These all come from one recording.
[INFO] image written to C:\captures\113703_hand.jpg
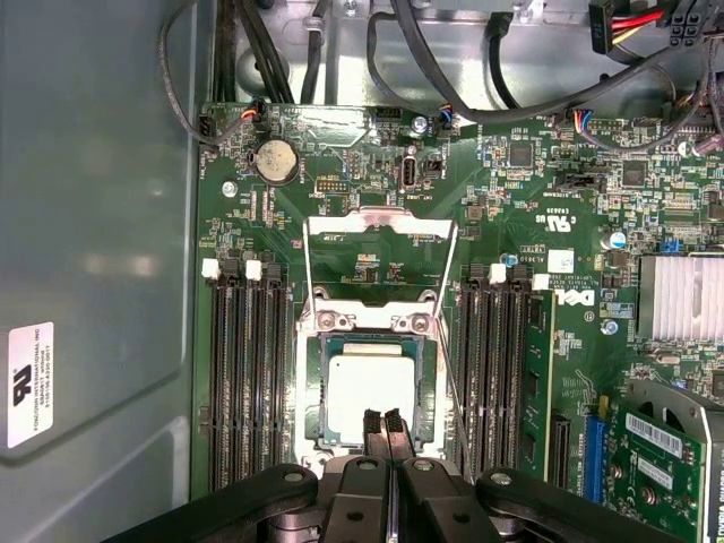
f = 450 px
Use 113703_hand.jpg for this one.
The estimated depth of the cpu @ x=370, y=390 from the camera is 0.22 m.
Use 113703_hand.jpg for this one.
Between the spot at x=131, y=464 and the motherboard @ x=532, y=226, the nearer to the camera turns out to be the spot at x=131, y=464.
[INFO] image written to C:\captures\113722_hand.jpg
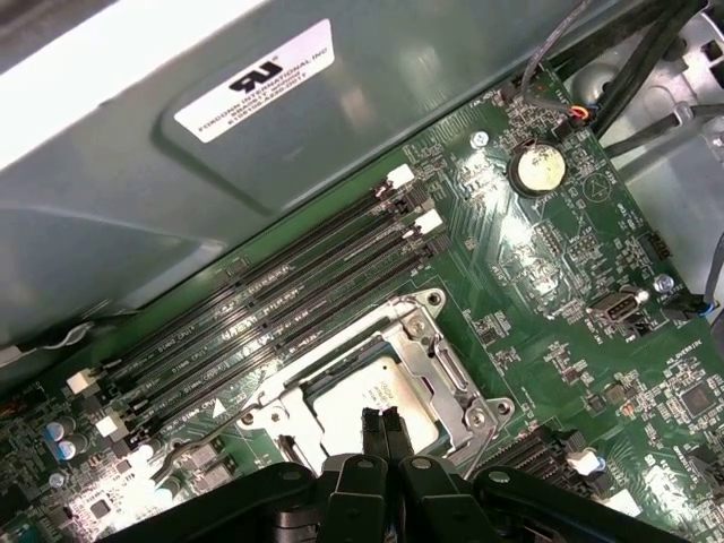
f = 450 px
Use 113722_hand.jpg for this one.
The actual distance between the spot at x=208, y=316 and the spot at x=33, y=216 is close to 0.12 m.
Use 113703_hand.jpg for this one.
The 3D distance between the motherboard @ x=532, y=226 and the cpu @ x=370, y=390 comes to 0.12 m.
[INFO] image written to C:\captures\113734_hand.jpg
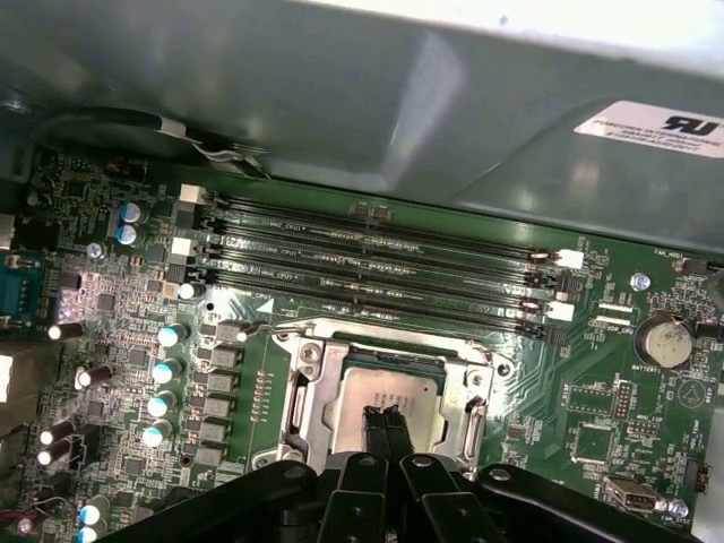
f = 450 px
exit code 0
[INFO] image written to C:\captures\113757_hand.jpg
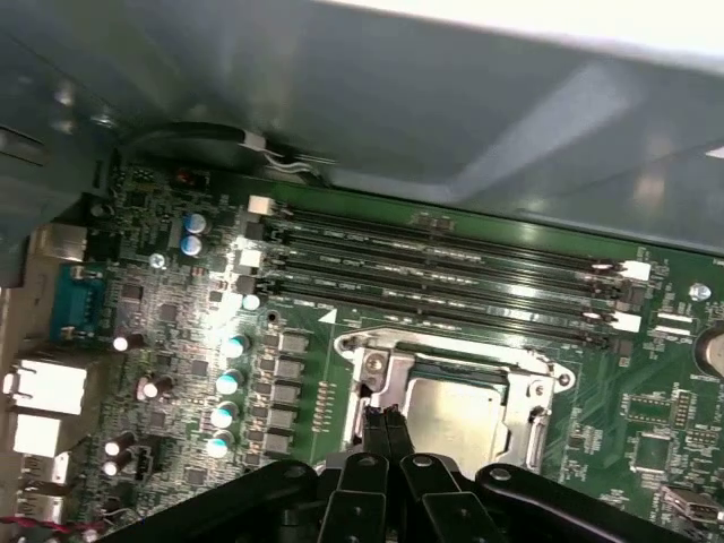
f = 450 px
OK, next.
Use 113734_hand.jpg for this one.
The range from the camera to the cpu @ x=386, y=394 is 0.18 m.
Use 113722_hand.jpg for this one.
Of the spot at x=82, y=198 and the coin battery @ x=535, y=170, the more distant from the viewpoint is the coin battery @ x=535, y=170.
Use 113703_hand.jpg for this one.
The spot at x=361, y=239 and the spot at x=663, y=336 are 0.16 m apart.
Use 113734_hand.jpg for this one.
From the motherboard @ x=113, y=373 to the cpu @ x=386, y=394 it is 0.12 m.
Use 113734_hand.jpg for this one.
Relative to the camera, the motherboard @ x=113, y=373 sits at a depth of 0.19 m.
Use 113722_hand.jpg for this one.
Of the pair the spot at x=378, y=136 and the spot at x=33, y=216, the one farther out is the spot at x=378, y=136.
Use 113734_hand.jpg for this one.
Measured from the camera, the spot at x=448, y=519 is 0.09 m away.
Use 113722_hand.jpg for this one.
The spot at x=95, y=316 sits 0.18 m from the camera.
